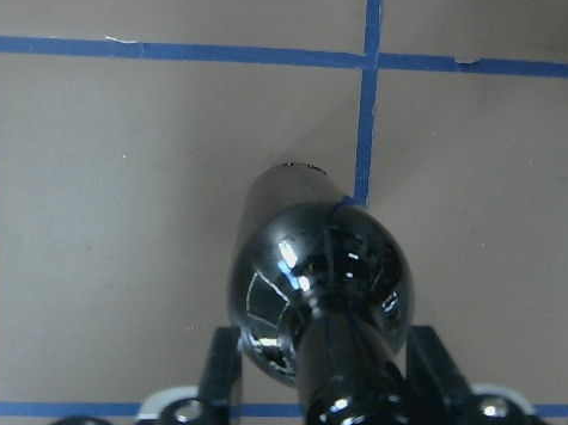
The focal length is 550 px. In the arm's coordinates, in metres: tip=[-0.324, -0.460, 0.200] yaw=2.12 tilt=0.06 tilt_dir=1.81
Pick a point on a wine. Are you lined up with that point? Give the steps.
Wine: pixel (321, 277)
Going straight down, the gripper lands at: (281, 209)
Error right in the image: about 0.003 m
Error up in the image: about 0.013 m, after correcting for the viewing angle (in raw pixels, the point is below the landing spot)
Image right, in the arm's axes = (cos(yaw), sin(yaw)) = (cos(2.12), sin(2.12)) = (-0.522, 0.853)
Image up, in the arm's axes = (-sin(yaw), cos(yaw)) = (-0.853, -0.522)
Move = error right * image right + error up * image up = 0.003 * (-0.522, 0.853) + 0.013 * (-0.853, -0.522) = (-0.013, -0.004) m
Target = tip + move = (-0.324, -0.460) + (-0.013, -0.004) = (-0.337, -0.464) m
Distance to move = sqrt((-0.013)^2 + (-0.004)^2) = 0.014 m
Lined up (within 0.02 m)? 0.014 < 0.02, so yes
